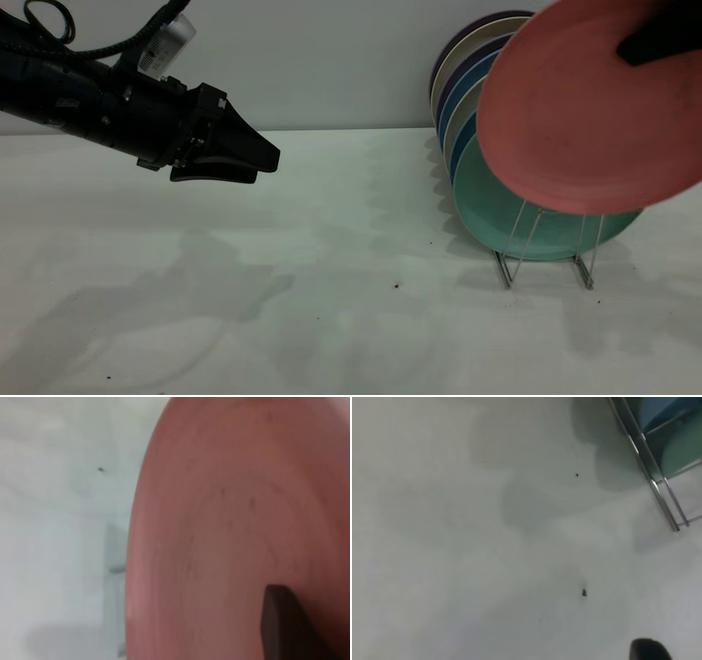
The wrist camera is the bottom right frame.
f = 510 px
Q1. distance from camera to point (x=679, y=461)? Tell me briefly.
A1. Around 32.1cm.

Q2. Report the depth difference of point (x=685, y=628) with respect to point (x=461, y=503). Answer in a sentence.
A2. I'd say 8.9cm.

Q3. what is distance of point (x=367, y=480) to the camera
Tell me briefly.
A3. About 24.1cm.

Q4. Not the pixel distance, the real one: how far is point (x=685, y=628) from point (x=367, y=480)? Tell me briefly.
A4. Just about 23.9cm.

Q5. Tell me the distance from the camera to point (x=665, y=485). Answer in a sentence.
A5. I'd say 38.0cm.

Q6. Give me the depth of point (x=524, y=414). Tell me briefly.
A6. Depth: 31.6cm.

